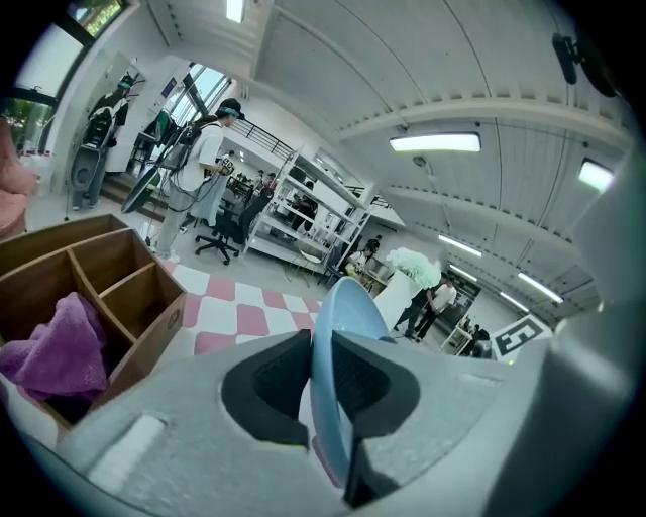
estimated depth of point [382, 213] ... 495.3 cm
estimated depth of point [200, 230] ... 203.5 cm
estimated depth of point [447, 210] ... 269.1 cm
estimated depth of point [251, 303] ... 32.4 cm
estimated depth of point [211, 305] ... 24.7 cm
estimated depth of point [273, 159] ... 607.7 cm
